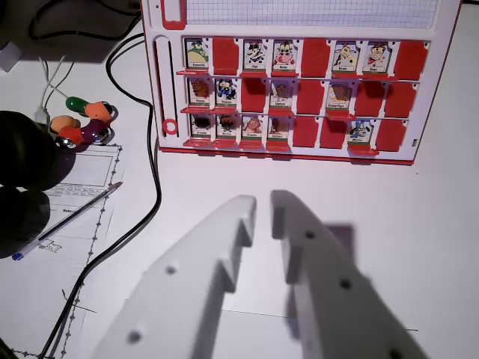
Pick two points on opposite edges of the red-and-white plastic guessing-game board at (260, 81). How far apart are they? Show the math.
Physical span: about 30.2 cm
Edge pixels: (151, 81), (438, 81)
Span in pixels = 438 - 151 = 287 px
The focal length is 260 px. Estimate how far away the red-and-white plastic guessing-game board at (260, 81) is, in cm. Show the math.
Distance = focal length * physical span / span in pixels = 260 * 30.2 / 287 = 27.4 cm
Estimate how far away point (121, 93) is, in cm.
37.0
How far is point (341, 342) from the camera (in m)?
0.05
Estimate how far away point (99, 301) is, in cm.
27.2
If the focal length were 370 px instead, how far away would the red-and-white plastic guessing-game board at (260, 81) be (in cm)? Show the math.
Distance = focal length * physical span / span in pixels = 370 * 30.2 / 287 = 38.9 cm
